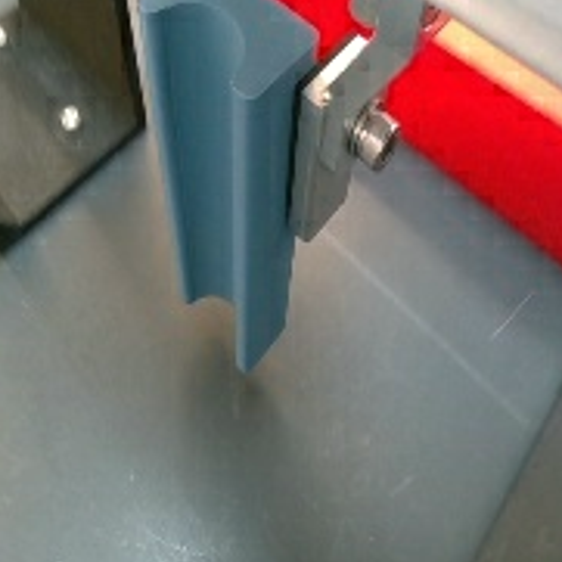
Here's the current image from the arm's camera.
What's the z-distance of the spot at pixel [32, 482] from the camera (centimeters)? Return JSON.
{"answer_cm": 17.7}
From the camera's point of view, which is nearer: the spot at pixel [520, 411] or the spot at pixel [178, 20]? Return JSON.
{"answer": "spot at pixel [178, 20]"}
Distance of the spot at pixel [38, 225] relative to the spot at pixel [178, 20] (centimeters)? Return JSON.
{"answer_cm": 14.7}
